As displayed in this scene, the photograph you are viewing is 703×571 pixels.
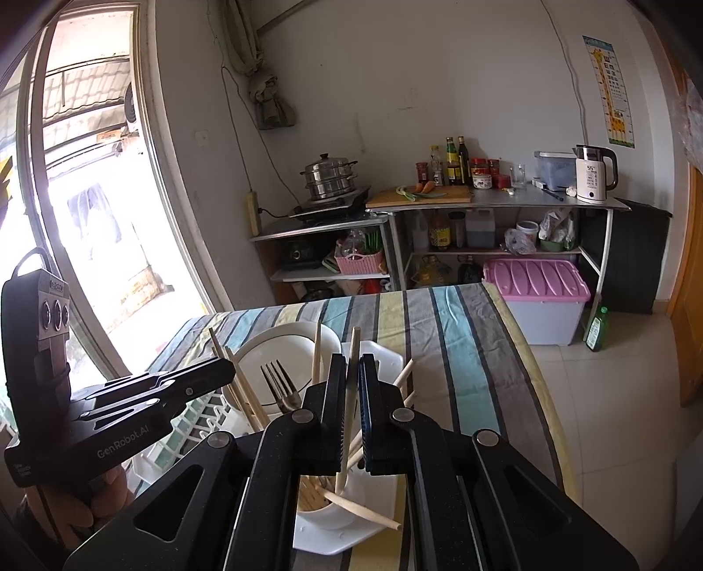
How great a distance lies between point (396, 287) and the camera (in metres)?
1.237

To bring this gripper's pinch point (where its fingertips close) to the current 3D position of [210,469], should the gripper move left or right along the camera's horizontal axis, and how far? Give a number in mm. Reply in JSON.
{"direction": "left", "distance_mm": 37}

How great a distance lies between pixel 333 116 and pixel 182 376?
1583 millimetres

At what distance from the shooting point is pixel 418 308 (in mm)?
461

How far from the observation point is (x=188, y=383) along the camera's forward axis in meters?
0.136

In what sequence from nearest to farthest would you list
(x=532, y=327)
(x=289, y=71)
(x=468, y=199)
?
(x=468, y=199) < (x=532, y=327) < (x=289, y=71)

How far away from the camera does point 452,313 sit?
426 mm

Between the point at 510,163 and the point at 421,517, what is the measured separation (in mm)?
1519

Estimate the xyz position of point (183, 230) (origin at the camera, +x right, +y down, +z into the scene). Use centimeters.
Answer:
(-76.4, -29.7, 105.3)

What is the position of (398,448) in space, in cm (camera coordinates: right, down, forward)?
(1.4, 4.4, 6.8)

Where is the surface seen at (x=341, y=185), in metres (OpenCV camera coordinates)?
(-0.038, -0.526, 1.231)

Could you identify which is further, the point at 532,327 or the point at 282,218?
the point at 282,218

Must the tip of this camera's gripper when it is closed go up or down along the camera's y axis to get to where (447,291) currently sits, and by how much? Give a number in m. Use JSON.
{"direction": "up", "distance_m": 0.042}

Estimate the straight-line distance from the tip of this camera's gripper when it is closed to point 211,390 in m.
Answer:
0.096

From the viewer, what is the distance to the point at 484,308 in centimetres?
41.5

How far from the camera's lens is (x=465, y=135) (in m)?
1.126

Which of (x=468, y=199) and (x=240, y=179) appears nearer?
(x=468, y=199)

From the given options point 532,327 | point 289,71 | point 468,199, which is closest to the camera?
point 468,199

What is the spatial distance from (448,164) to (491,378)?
4.059ft

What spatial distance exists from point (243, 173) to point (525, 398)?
57.43 inches

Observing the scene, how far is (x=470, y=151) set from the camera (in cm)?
115.9

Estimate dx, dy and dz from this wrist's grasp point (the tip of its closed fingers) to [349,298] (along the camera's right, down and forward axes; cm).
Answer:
(0.0, -2.9, 41.0)

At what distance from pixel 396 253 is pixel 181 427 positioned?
1041 millimetres

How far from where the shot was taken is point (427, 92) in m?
1.075

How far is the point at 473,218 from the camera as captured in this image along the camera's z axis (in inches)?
48.26

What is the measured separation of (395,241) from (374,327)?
75.9cm
